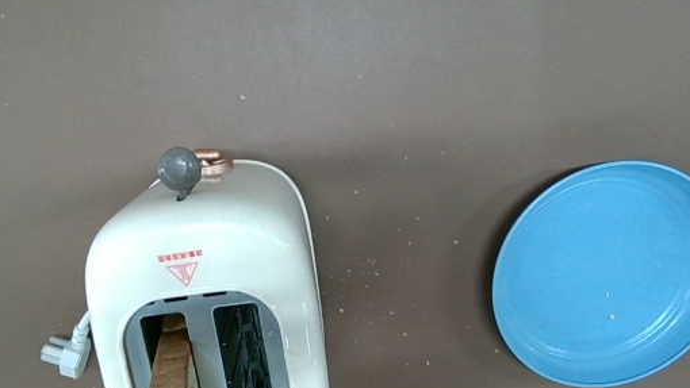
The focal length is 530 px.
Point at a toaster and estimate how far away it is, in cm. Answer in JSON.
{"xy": [214, 250], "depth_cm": 27.8}
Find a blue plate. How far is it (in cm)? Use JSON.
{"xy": [601, 281], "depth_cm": 45.3}
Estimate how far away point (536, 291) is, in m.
0.453
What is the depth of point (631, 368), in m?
0.461
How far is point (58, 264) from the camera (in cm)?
45.2
